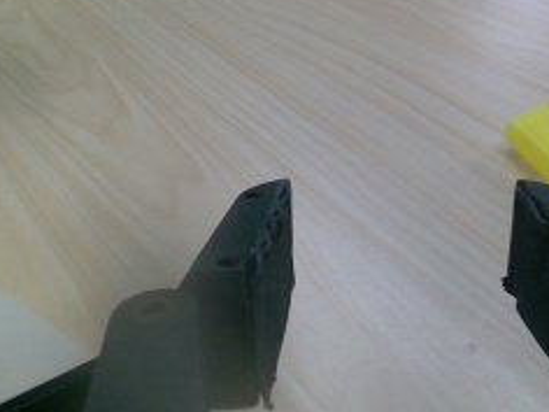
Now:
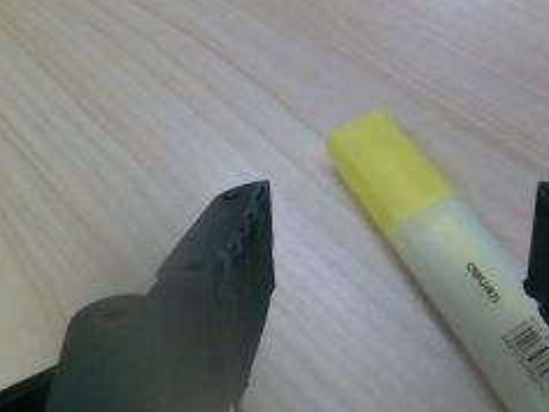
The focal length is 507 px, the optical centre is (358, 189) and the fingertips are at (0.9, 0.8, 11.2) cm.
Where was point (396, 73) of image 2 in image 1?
[546, 83]
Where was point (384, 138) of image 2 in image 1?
out of view
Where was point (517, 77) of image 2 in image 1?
out of view
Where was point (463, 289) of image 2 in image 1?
out of view
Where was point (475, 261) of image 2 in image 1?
out of view
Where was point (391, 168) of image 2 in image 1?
out of view
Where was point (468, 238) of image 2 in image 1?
out of view
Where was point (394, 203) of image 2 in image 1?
out of view
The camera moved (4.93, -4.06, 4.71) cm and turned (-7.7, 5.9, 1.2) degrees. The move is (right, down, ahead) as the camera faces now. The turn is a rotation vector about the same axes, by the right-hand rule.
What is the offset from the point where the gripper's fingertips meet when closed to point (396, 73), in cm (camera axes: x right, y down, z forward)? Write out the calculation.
Match in image 1: (546, 83)
Lens distortion: small
With the camera's turn undone = (546, 83) rotated by (7.7, -5.9, -1.2) degrees = (491, 11)
Parallax in x = 491 − 396 = 95 px
Pixels from centre = 491 − 358 = 133 px
Depth = (focal length × move right − pixels from centre × move ahead) / parallax = (507 × 4.93 − 133 × 4.71) / 95 = (2499.51 − 626.43) / 95 = 1873.08 / 95 = 19.7 cm
Right of the camera = (x − centre x) × depth / focal length = (396 − 358) × 19.7 / 507 = 1.5 cm
Down from the camera = (y − centre y) × depth / focal length = (73 − 189) × 19.7 / 507 = -4.5 cm
Offset = (right, down, depth) − fingertips = (1.5, -4.5, 19.7) − (0.9, 0.8, 11.2) = (0.6, -5.3, 8.5) cm
Between the fingers? no
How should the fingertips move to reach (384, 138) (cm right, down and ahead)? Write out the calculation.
Match in image 1: out of view, so can't triangulate
Estimated depth ≈ 15.9 cm
Right of the camera = (x − centre x) × depth / focal length = (384 − 358) × 15.9 / 507 = 0.8 cm
Down from the camera = (y − centre y) × depth / focal length = (138 − 189) × 15.9 / 507 = -1.6 cm
Offset = (right, down, depth) − fingertips = (0.8, -1.6, 15.9) − (0.9, 0.8, 11.2) = (-0.1, -2.4, 4.7) cm
Between the fingers? no
